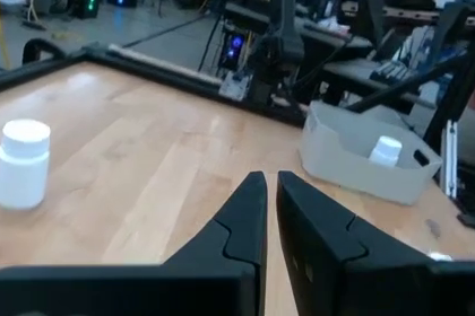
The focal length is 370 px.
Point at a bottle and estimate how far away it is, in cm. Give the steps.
Position in the image: (22, 164)
Opposite edges: (18, 209), (26, 119)
Size in the image = √((26 − 18)² + (209 − 119)²) = 90 px
True size ≈ 7.9 cm
Depth = focal length × true size ÷ size in the image = 370 × 7.9 ÷ 90 = 32.5 cm
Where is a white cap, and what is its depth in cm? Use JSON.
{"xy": [26, 132], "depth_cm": 30.5}
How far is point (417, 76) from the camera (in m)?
0.693
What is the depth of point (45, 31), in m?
3.625
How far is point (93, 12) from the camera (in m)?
4.431
